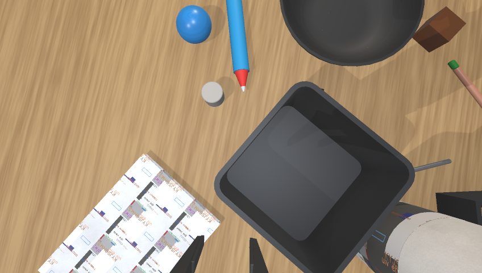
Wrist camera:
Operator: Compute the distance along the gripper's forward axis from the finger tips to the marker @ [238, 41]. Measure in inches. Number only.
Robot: 5.5
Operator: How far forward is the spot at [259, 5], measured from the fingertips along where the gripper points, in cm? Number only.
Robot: 16.6
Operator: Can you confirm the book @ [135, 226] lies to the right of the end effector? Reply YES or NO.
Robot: NO
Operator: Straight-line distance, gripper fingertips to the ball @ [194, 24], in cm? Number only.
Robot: 21.6
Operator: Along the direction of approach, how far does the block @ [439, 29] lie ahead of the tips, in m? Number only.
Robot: 0.133
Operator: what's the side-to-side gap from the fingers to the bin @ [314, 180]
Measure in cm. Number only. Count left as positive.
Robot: -8.9
